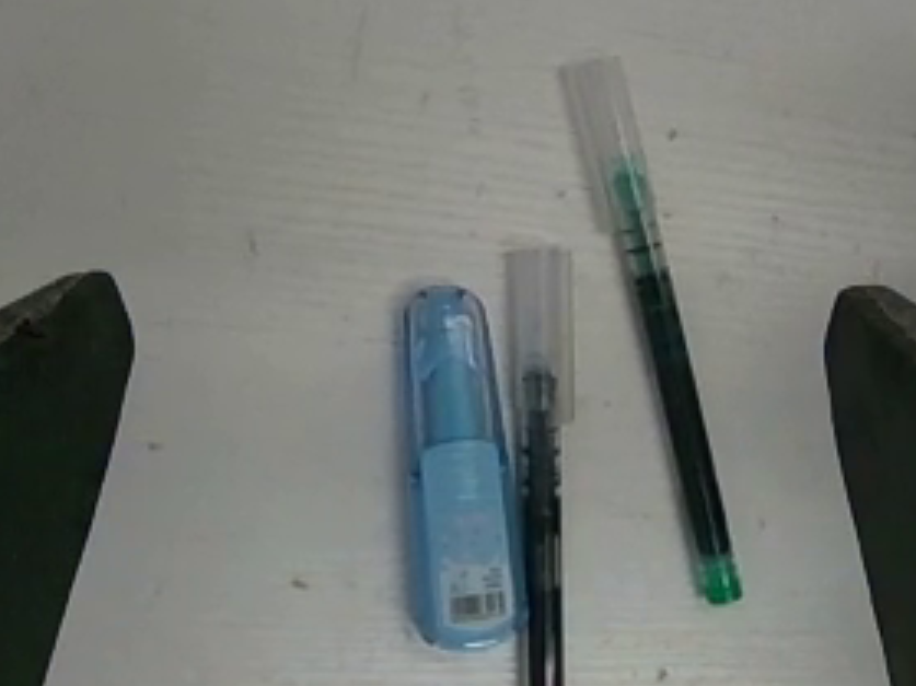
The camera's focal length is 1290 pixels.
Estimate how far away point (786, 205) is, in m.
0.34
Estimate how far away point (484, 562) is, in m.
0.30
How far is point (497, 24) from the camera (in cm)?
33.1
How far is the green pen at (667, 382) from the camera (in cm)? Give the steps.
True span ≈ 14.3 cm
Endpoints: (587, 59), (724, 607)
Span in the image = √((724 - 587)² + (607 - 59)²) = 565 px
Depth = focal length · true span / span in the image = 1290 · 14.3 / 565 = 32.6 cm
